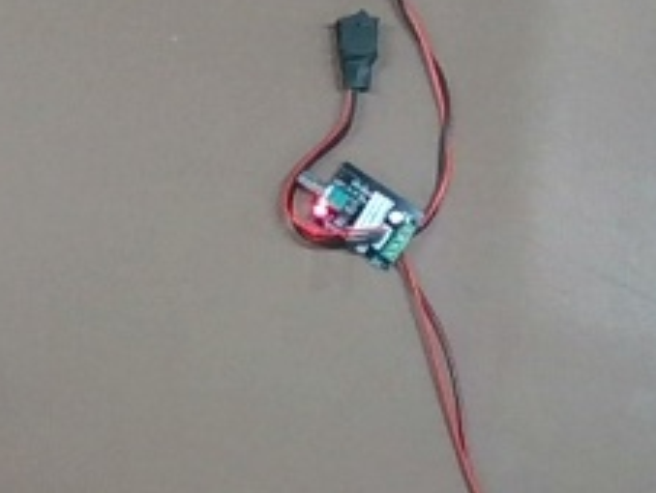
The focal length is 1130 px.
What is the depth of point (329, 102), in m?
0.573
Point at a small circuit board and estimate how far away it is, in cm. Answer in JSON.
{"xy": [352, 207], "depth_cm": 56.6}
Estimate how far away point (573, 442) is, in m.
0.579
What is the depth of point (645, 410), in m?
0.578
